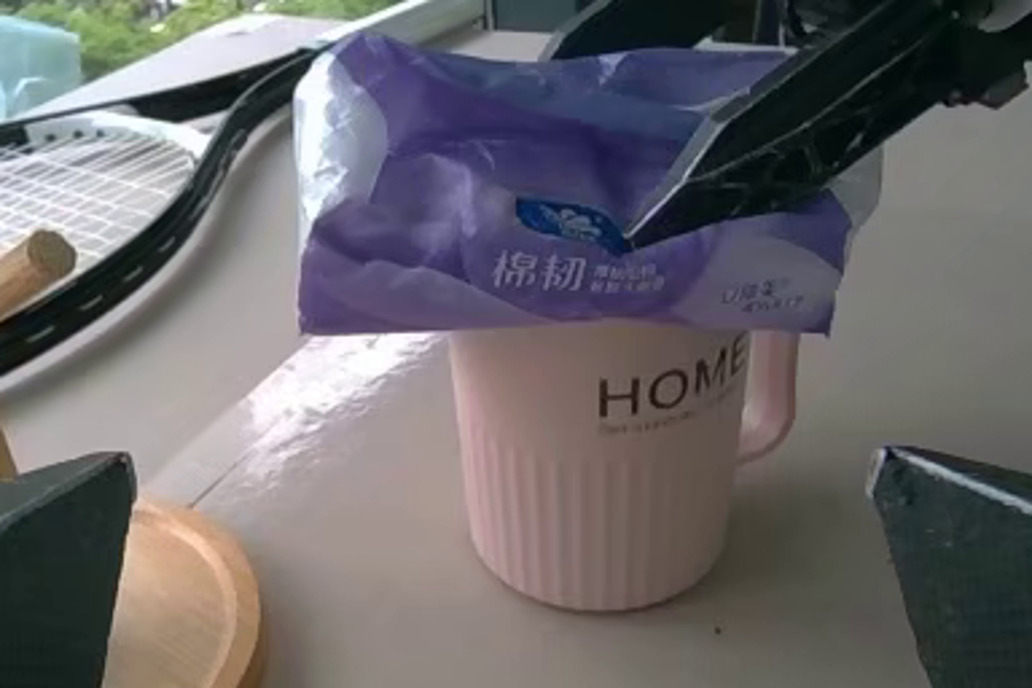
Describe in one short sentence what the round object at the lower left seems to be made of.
The round object at the lower left seems to be made of wood.

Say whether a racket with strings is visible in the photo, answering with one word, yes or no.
Yes

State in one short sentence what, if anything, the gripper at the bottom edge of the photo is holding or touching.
The gripper at the bottom edge is open and isn't holding anything.

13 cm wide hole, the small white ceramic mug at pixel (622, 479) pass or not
Yes.

